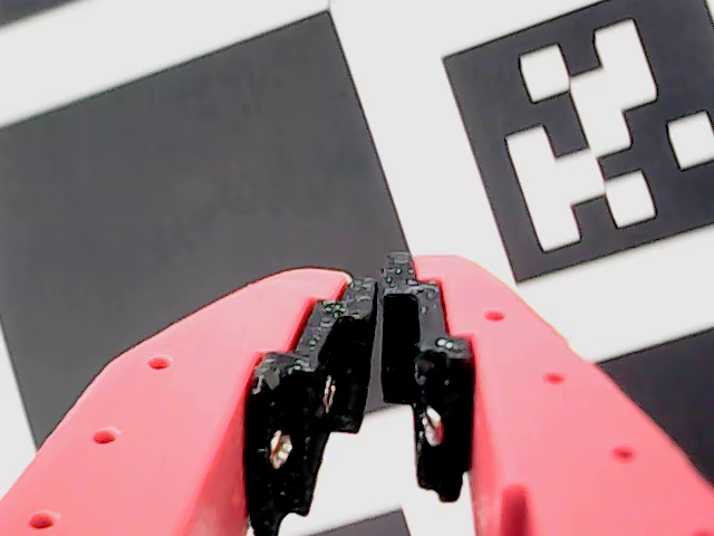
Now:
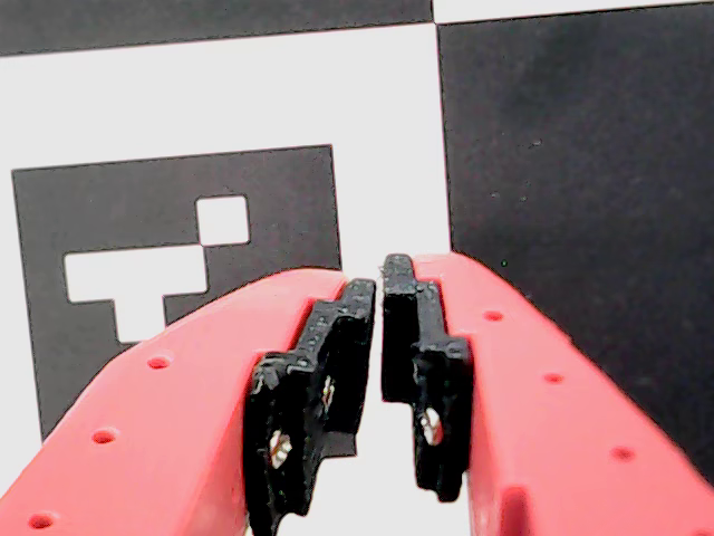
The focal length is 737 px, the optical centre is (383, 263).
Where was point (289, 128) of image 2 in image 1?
[391, 496]
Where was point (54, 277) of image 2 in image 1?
out of view
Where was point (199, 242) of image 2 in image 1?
out of view
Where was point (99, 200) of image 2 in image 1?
out of view
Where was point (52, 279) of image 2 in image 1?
out of view
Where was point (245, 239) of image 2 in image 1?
out of view
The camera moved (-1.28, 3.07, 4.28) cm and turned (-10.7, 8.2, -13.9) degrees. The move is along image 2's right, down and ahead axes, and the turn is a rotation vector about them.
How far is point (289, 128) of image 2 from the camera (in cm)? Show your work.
Match in image 1: (391, 496)
Lens distortion: small
With the camera's turn undone = (391, 496) rotated by (10.7, -8.2, 13.9) degrees = (249, 337)
Parallax in y = 337 - 128 = 209 px
Pixels from centre = 337 - 263 = 74 px
Depth = (focal length × move down - pixels from centre × move ahead) / parallax = (737 × 3.07 - 74 × 4.28) / 209 = (2262.59 - 316.72) / 209 = 1945.87 / 209 = 9.3 cm
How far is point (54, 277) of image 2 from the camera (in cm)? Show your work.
Match in image 1: out of view, so can't triangulate
Depth ≈ 9.2 cm
